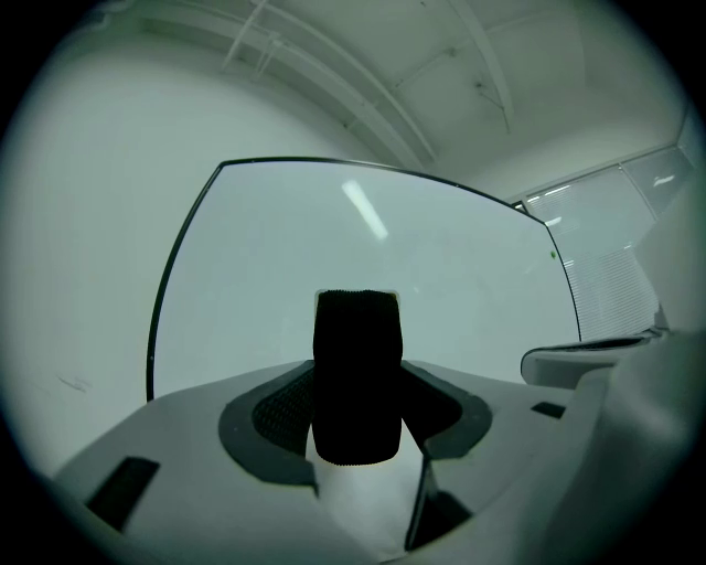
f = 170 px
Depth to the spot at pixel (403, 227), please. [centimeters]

29.5 centimeters

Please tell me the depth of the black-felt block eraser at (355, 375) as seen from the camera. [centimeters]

8.4 centimeters

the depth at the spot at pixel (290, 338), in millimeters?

203 millimeters

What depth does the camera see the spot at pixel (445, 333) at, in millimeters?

237 millimeters

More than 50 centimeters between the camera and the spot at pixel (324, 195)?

nope

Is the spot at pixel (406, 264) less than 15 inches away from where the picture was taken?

yep

